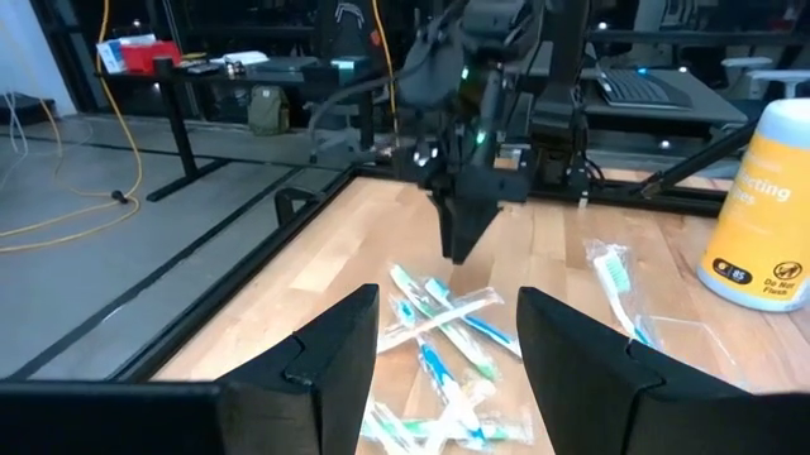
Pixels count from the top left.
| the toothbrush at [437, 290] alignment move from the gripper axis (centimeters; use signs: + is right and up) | (2, -18) |
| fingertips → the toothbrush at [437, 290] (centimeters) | 40 |
